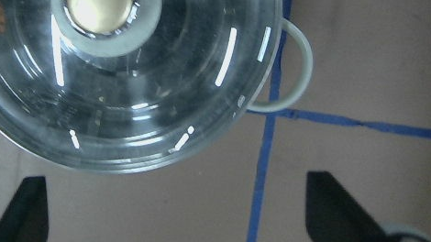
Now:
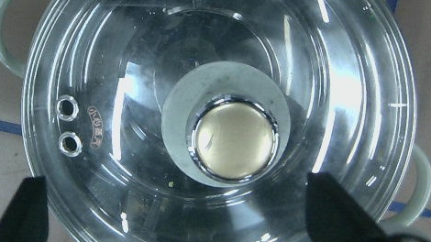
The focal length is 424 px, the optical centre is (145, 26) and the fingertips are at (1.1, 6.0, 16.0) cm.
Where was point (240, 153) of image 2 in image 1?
[104, 9]
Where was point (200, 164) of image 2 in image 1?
[71, 21]
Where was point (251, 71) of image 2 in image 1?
out of view
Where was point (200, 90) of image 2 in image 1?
out of view
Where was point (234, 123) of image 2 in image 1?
out of view
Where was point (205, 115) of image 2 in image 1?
out of view
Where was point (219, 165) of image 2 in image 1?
[86, 19]
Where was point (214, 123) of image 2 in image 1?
out of view
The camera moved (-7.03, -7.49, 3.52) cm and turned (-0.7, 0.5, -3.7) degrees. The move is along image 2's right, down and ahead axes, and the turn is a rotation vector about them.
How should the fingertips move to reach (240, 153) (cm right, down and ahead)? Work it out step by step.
Match in image 1: (104, 9)
Lens distortion: small
Without the rotation = (104, 9) rotated by (0.7, -0.5, 3.7) degrees = (102, 1)
Shift in y = 1 - 153 = -152 px
Pixels from centre = 1 - 26 = -25 px
Depth = (focal length * move down - pixels from centre * move ahead) / shift = (424 * (-7.49) - (-25) * 3.52) / (-152) = (-3175.76 - (-88)) / (-152) = -3087.76 / (-152) = 20.3 cm
Right of the camera = (x - centre x) * depth / focal length = (240 - 145) * 20.3 / 424 = 4.5 cm
Down from the camera = (y - centre y) * depth / focal length = (153 - 26) * 20.3 / 424 = 6.1 cm
Offset = (right, down, depth) - fingertips = (4.5, 6.1, 20.3) - (1.1, 6.0, 16.0) = (3.4, 0.1, 4.3) cm
If I closed now, would that point be between the fingertips? no
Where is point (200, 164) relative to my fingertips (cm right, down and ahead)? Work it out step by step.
Match in image 1: (71, 21)
Lens distortion: small
Without the rotation = (71, 21) rotated by (0.7, -0.5, 3.7) degrees = (68, 11)
Shift in y = 11 - 164 = -153 px
Pixels from centre = 11 - 26 = -15 px
Depth = (focal length * move down - pixels from centre * move ahead) / shift = (424 * (-7.49) - (-15) * 3.52) / (-153) = (-3175.76 - (-52.8)) / (-153) = -3122.96 / (-153) = 20.4 cm
Right of the camera = (x - centre x) * depth / focal length = (200 - 145) * 20.4 / 424 = 2.6 cm
Down from the camera = (y - centre y) * depth / focal length = (164 - 26) * 20.4 / 424 = 6.6 cm
Offset = (right, down, depth) - fingertips = (2.6, 6.6, 20.4) - (1.1, 6.0, 16.0) = (1.5, 0.6, 4.4) cm
If I closed now, would that point be between the fingertips? no
